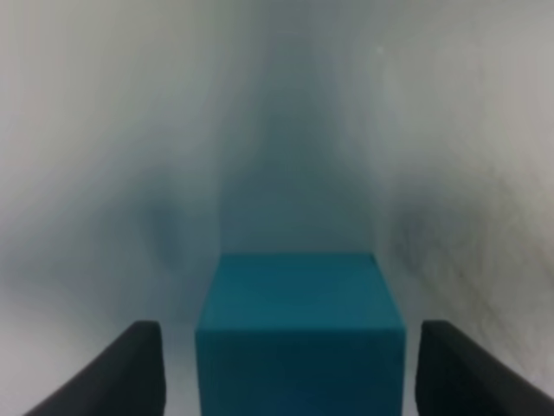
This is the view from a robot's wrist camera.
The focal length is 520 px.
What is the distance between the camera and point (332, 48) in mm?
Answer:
137 millimetres
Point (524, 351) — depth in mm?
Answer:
156 millimetres
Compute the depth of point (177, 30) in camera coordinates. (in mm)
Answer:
138 millimetres
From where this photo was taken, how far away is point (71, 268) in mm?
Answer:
156 millimetres
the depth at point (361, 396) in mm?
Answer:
112 millimetres
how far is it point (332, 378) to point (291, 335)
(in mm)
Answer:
13 millimetres
